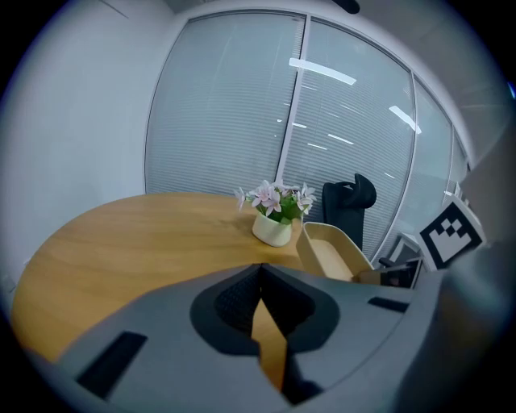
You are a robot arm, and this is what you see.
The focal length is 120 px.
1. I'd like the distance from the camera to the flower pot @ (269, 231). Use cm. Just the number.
33.6
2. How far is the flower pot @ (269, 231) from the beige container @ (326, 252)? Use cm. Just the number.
15.8
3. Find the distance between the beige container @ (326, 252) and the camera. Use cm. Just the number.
22.8
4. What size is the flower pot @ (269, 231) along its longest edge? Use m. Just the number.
0.116
